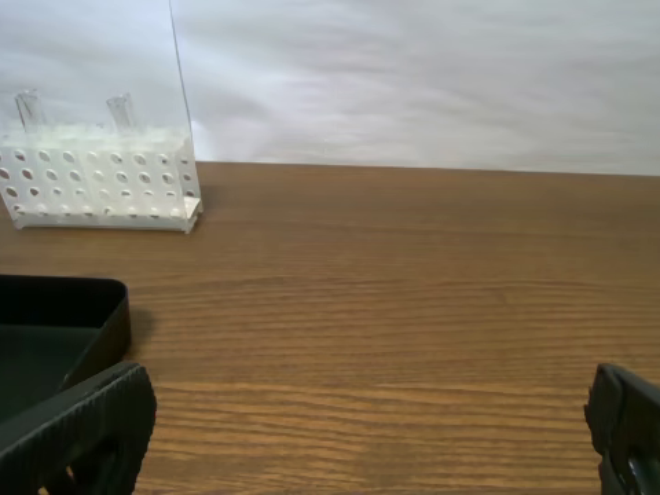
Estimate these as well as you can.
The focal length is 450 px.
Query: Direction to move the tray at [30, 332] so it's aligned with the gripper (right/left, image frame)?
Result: right
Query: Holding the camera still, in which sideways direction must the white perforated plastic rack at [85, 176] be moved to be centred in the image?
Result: right
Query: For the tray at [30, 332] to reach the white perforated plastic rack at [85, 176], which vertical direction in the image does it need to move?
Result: up
